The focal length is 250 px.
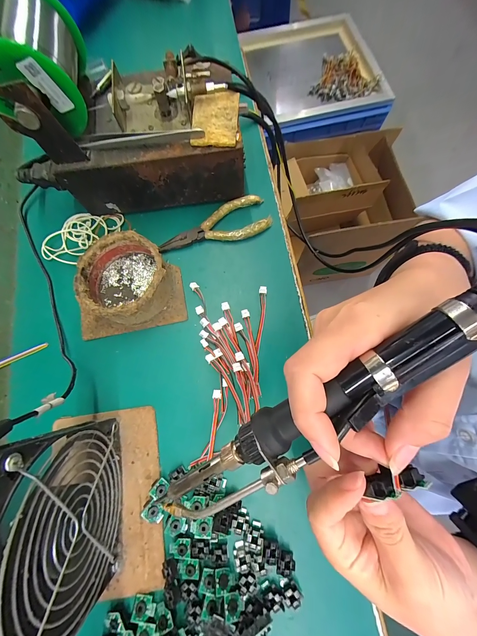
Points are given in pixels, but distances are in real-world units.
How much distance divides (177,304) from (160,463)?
152mm

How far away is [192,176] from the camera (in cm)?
25.1

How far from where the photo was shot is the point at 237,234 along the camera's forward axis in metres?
0.274

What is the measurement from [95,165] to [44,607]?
0.310 metres

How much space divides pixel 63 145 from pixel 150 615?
1.272 ft

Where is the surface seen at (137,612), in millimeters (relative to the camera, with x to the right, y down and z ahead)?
(-79, 230, 193)

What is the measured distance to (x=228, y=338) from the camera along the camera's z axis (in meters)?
0.249

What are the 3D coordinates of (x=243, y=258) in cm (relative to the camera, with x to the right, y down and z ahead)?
(0.5, -6.7, 27.5)

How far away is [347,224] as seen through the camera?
3.001 feet

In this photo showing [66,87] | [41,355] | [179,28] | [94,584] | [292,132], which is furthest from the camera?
[292,132]

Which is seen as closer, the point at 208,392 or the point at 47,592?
the point at 47,592

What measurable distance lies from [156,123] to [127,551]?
0.381 m

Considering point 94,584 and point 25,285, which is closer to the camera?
point 94,584

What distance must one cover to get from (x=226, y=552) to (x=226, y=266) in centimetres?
26.0

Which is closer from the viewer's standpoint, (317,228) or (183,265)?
(183,265)

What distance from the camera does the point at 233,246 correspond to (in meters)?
0.281

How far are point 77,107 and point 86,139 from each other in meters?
0.027

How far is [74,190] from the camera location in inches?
9.79

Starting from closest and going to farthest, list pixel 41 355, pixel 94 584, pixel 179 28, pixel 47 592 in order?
pixel 47 592 → pixel 94 584 → pixel 41 355 → pixel 179 28

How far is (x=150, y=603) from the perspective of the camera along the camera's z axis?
0.197 metres

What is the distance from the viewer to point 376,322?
0.364 feet

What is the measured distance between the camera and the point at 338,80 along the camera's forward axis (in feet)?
2.713

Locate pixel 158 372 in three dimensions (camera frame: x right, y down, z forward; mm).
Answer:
(-82, 55, 251)
